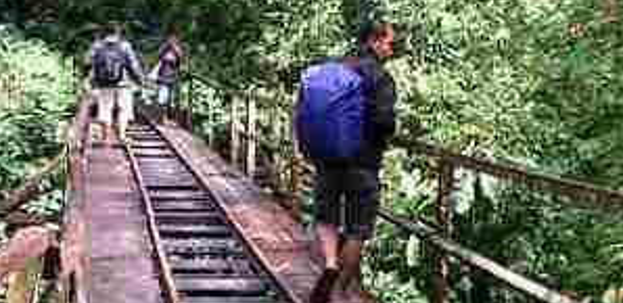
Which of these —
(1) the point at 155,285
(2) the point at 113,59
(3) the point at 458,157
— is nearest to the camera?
(3) the point at 458,157

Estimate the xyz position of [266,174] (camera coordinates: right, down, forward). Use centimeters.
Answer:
(-57, 29, 1271)

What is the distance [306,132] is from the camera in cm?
610

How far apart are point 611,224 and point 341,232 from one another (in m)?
2.61

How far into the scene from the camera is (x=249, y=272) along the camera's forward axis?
7.88 m

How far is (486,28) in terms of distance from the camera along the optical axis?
14.4 m

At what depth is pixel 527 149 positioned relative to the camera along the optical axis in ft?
39.0

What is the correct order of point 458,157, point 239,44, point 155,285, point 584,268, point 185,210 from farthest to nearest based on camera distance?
point 239,44
point 185,210
point 584,268
point 155,285
point 458,157

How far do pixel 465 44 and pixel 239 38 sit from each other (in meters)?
9.31

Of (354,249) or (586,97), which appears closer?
(354,249)

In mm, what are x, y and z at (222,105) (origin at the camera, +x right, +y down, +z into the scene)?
(-1779, -919, 20234)

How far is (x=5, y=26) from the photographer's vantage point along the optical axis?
26450mm

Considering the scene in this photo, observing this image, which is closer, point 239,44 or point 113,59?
point 113,59

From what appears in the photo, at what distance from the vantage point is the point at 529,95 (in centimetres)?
1249

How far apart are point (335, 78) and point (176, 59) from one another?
14.0 metres

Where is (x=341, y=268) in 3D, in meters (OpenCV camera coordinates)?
(0.19, 0.73, 6.34)

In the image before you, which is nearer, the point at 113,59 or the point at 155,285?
the point at 155,285

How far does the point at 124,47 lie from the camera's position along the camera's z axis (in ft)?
45.9

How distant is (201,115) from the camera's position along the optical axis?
20.6 metres

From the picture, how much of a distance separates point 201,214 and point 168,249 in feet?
4.90

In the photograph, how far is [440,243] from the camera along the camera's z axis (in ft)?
17.9

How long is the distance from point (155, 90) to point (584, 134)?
13820 millimetres

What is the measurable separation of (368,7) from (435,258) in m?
8.96
